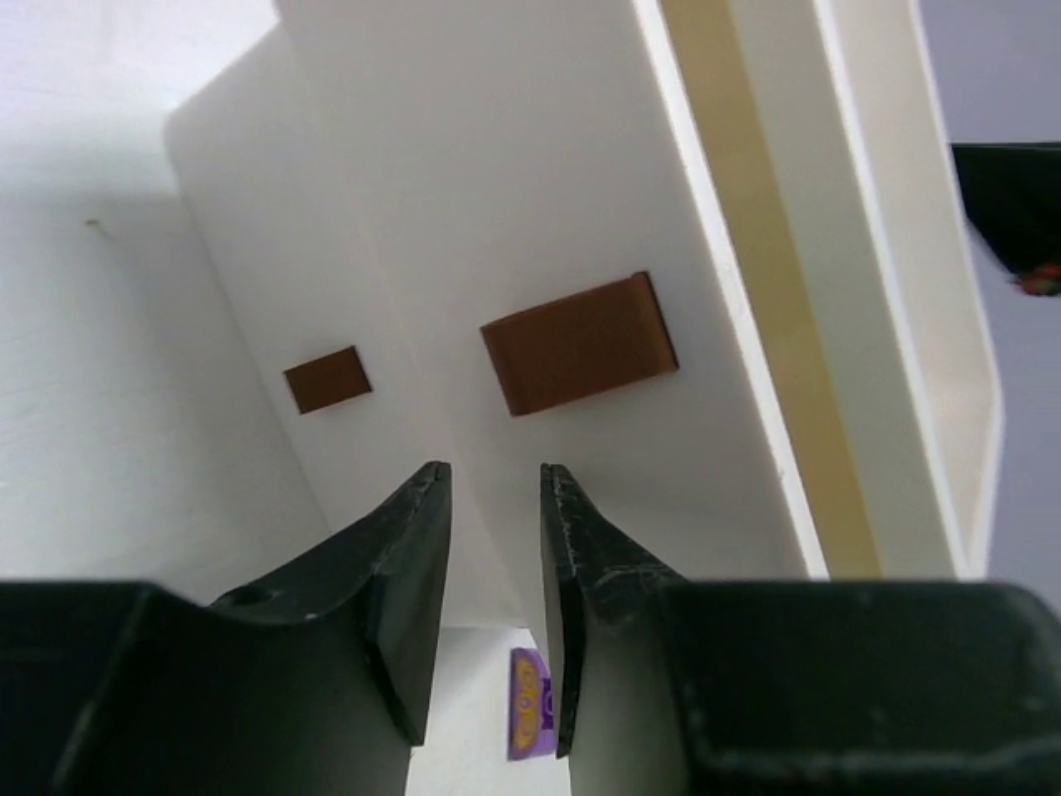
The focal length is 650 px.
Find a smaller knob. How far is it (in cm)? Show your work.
Pixel: (327, 378)
Endpoints: (319, 359), (336, 404)
Size in the image = √((336 − 319)² + (404 − 359)²) = 48 px
Actual size ≈ 1.8 cm
Distance from the camera = focal length × actual size / size in the image = 650 × 1.8 / 48 = 24.4 cm
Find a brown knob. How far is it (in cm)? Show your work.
Pixel: (581, 344)
Endpoints: (563, 298), (595, 394)
Size in the image = √((595 − 563)² + (394 − 298)²) = 101 px
Actual size ≈ 2.3 cm
Distance from the camera = focal length × actual size / size in the image = 650 × 2.3 / 101 = 14.8 cm
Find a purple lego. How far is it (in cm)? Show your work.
Pixel: (531, 705)
Endpoints: (531, 649), (531, 757)
Size in the image = 757 − 649 = 108 px
Actual size ≈ 6.3 cm
Distance from the camera = focal length × actual size / size in the image = 650 × 6.3 / 108 = 37.9 cm
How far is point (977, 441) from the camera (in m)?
0.270
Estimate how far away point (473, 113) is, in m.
0.150
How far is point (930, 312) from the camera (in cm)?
31.3
